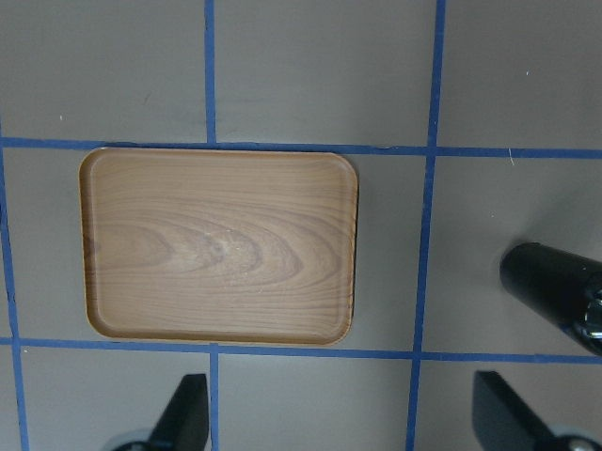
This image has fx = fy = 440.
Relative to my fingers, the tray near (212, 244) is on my left.
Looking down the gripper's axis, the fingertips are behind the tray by 34.5cm.
